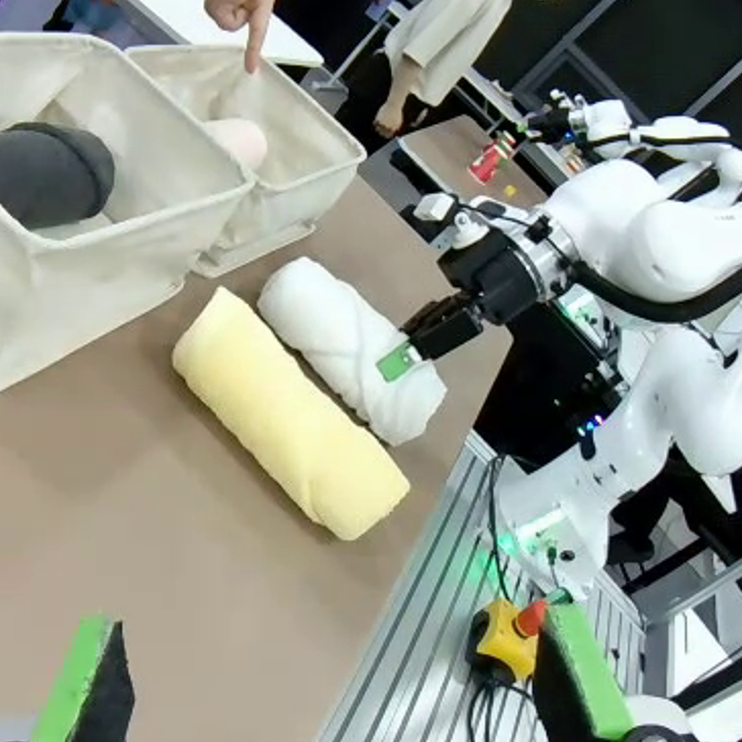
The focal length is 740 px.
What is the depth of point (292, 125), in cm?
87.6
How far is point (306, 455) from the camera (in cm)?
56.1
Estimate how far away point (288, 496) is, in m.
0.596
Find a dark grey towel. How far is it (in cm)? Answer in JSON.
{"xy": [37, 166], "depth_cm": 51.5}
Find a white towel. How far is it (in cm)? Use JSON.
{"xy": [345, 343], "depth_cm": 69.8}
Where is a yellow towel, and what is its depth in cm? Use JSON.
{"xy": [284, 410], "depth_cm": 56.1}
